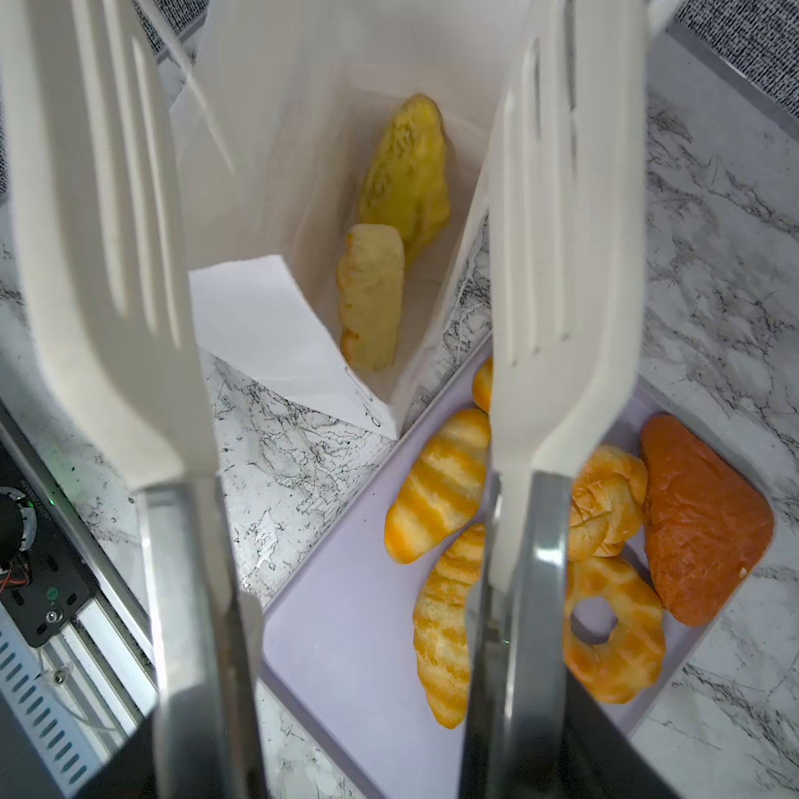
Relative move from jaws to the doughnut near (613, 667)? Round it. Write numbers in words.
Right by eighteen centimetres / down by twenty-four centimetres / forward by fifteen centimetres
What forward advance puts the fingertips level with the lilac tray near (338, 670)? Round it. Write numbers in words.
Seventeen centimetres
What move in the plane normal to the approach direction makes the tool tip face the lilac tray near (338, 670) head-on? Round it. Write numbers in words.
Left by three centimetres / down by twenty-eight centimetres
